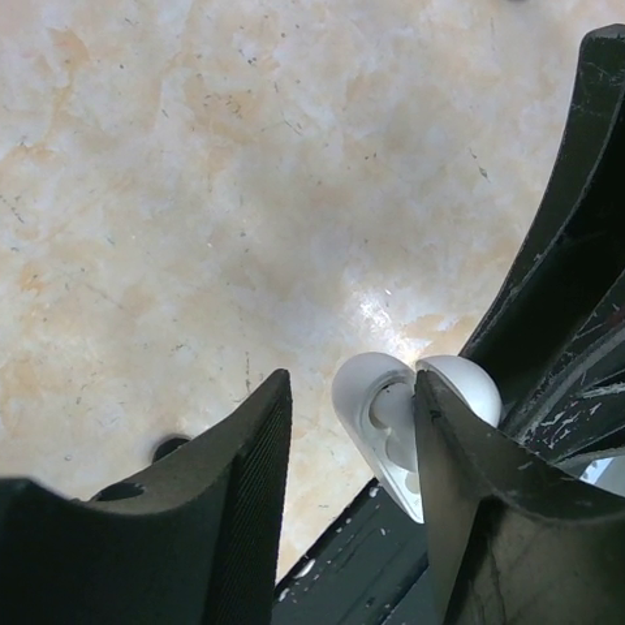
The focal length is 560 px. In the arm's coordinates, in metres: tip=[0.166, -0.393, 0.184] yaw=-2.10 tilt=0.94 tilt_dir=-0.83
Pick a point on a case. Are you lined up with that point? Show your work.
Case: pixel (386, 417)
Where the gripper would land, going straight down: (341, 381)
Error right in the image ≈ 0.009 m
Error up in the image ≈ -0.009 m
Image right, in the arm's axes = (cos(yaw), sin(yaw)) = (cos(-2.10), sin(-2.10)) = (-0.505, -0.863)
Image up, in the arm's axes = (-sin(yaw), cos(yaw)) = (0.863, -0.505)
Move = error right × image right + error up × image up = 0.009 × (-0.505, -0.863) + (-0.009) × (0.863, -0.505) = (-0.012, -0.003) m
Target = tip + move = (0.166, -0.393) + (-0.012, -0.003) = (0.154, -0.396) m
Distance to move = √((-0.012)² + (-0.003)²) = 0.012 m
Lined up (within 0.02 m)? 0.012 < 0.02, so yes
